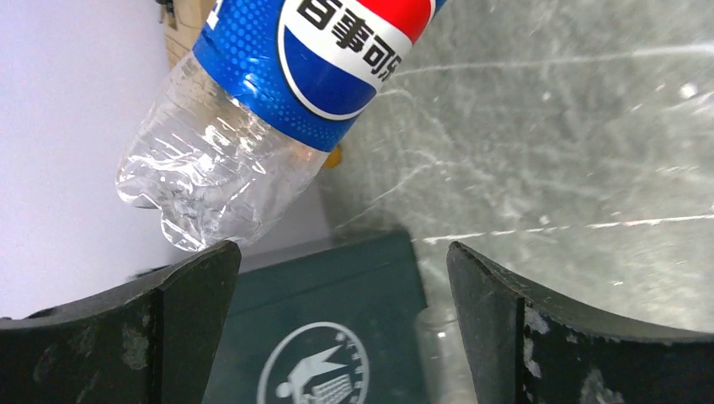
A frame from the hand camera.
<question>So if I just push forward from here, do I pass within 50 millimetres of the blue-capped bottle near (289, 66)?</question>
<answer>No.</answer>
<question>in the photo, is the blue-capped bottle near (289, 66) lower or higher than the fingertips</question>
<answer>Higher.</answer>
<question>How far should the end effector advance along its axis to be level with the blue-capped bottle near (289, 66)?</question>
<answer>24 millimetres.</answer>
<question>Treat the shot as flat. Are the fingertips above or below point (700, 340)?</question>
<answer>Above.</answer>
